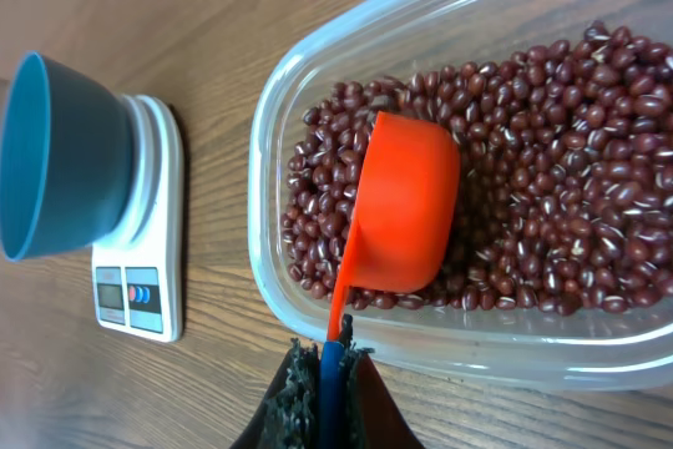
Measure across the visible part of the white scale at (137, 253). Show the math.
True size ~ 21.0 cm
Opposite edges: (137, 96), (137, 334)
Size in the image = 334 - 96 = 238 px
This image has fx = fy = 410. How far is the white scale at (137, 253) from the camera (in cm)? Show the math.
Depth = focal length * true size / size in the image = 410 * 21.0 / 238 = 36.2 cm
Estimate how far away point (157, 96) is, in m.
0.406
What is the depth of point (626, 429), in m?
0.143
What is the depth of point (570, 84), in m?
0.138
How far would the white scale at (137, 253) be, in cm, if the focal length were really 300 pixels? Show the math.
Depth = focal length * true size / size in the image = 300 * 21.0 / 238 = 26.5 cm
